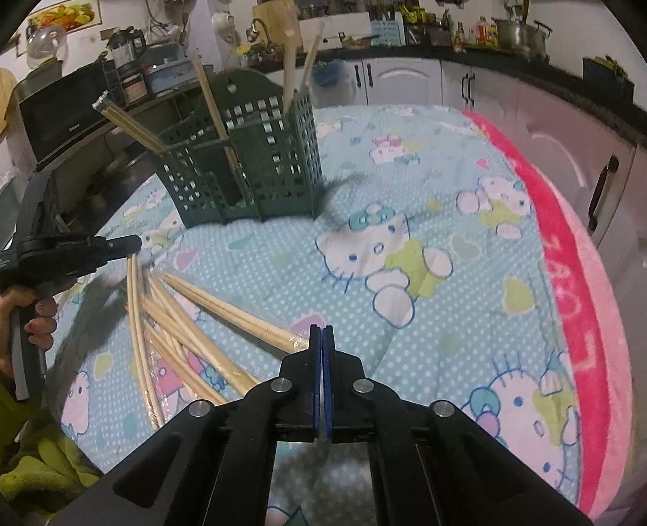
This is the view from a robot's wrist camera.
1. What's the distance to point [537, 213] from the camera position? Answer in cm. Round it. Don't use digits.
Twenty-one centimetres.
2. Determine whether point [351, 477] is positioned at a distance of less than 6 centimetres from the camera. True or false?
False.
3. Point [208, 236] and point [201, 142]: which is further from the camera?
Point [208, 236].
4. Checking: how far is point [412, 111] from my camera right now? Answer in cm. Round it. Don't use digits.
Forty-nine centimetres.
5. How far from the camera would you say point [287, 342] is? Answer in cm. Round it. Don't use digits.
Fifteen centimetres.
